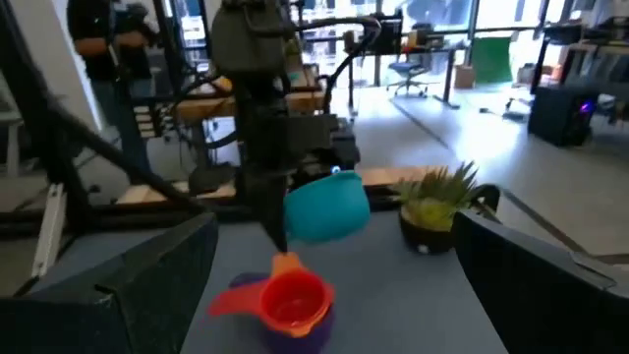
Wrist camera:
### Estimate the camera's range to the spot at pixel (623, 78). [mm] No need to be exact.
2592 mm

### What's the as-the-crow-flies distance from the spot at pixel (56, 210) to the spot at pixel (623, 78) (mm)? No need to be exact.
3717 mm

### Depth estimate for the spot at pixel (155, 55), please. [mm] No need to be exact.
1619 mm

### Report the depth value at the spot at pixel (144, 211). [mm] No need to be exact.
632 mm

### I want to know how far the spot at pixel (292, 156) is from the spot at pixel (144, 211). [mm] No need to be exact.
466 mm

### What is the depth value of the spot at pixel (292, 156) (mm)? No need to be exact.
299 mm

